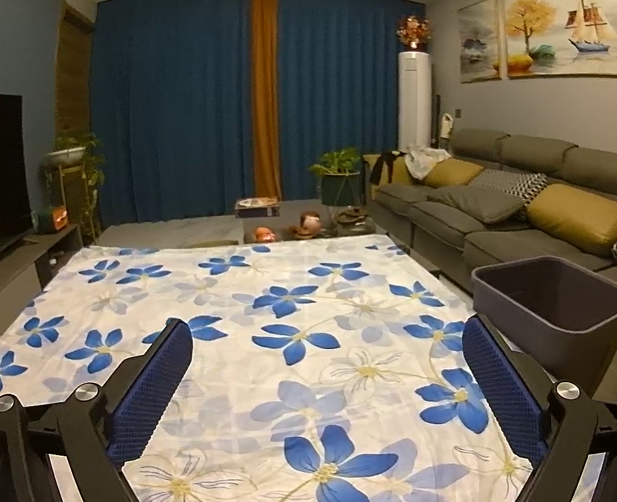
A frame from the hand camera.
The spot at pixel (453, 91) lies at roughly 2964 mm from the camera.
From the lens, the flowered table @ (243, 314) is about 506 mm away.
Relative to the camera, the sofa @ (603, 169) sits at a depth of 1353 mm.
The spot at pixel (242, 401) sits 336 mm from the camera.
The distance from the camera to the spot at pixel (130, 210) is 3197 mm.
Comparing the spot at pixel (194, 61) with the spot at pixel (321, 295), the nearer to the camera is the spot at pixel (321, 295).
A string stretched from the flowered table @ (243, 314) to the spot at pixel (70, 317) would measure 309 mm.
